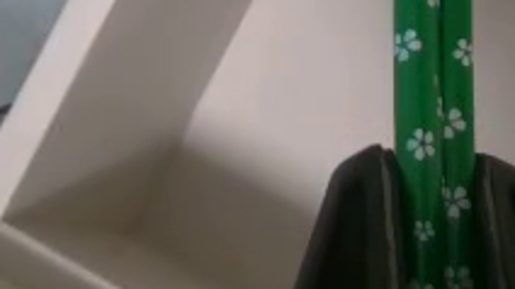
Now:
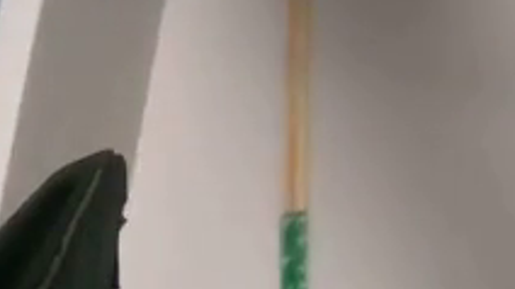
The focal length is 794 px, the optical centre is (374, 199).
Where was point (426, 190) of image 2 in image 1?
out of view
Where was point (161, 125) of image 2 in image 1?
out of view
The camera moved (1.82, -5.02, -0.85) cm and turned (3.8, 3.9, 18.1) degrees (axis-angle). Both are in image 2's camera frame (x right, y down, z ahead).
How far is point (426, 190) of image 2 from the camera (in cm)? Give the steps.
Match in image 1: out of view, so can't triangulate
Estimated depth ≈ 46.3 cm
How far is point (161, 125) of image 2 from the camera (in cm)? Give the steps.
Match in image 1: out of view, so can't triangulate
Estimated depth ≈ 46.9 cm
